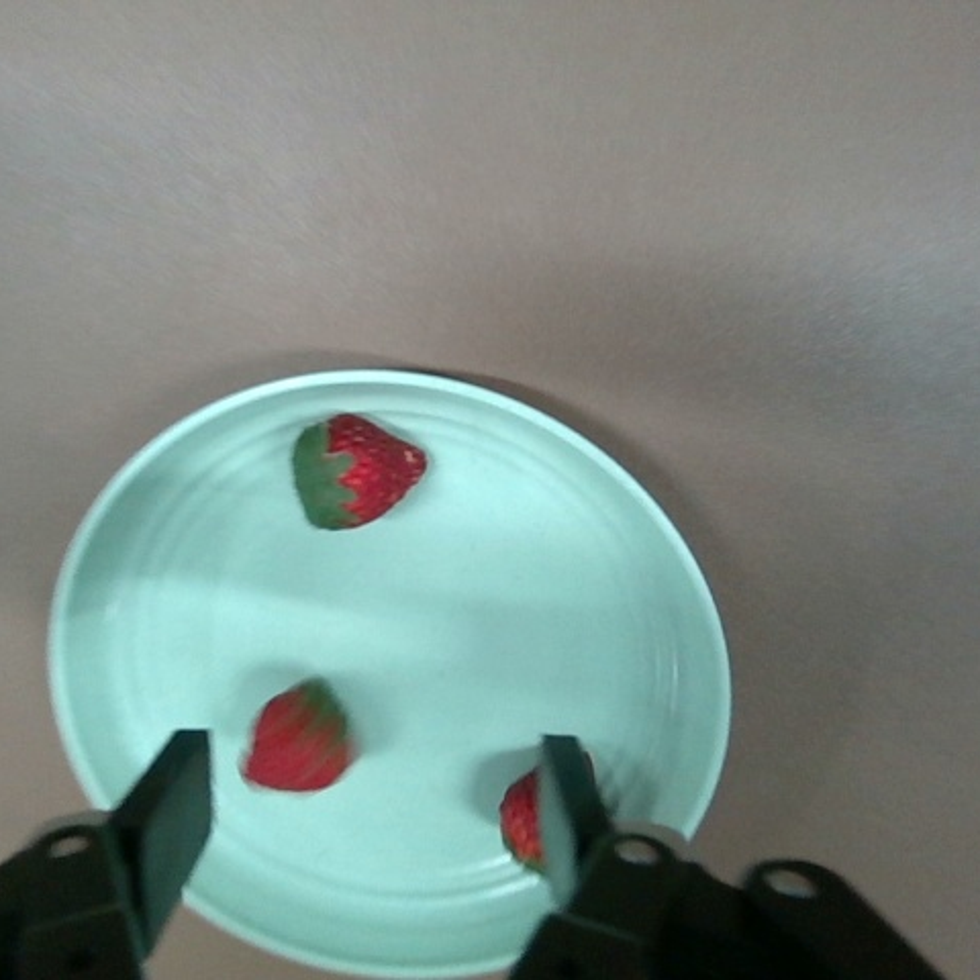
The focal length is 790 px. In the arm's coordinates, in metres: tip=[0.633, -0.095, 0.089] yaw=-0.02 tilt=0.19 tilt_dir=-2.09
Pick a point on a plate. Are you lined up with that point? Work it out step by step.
Plate: pixel (439, 613)
Spot straight below the gripper: (416, 628)
Offset right in the image ≈ 0.007 m
Offset up in the image ≈ 0.005 m
Image right, in the arm's axes = (cos(yaw), sin(yaw)) = (cos(-0.02), sin(-0.02)) = (1.000, -0.020)
Image up, in the arm's axes = (-sin(yaw), cos(yaw)) = (0.020, 1.000)
Move = offset right · image right + offset up · image up = 0.007 · (1.000, -0.020) + 0.005 · (0.020, 1.000) = (0.007, 0.005) m
New position = tip + move = (0.633, -0.095) + (0.007, 0.005) = (0.640, -0.090) m
Distance to move = √(0.007² + 0.005²) = 0.009 m
Lined up (within 0.02 m)? 0.009 < 0.02, so yes
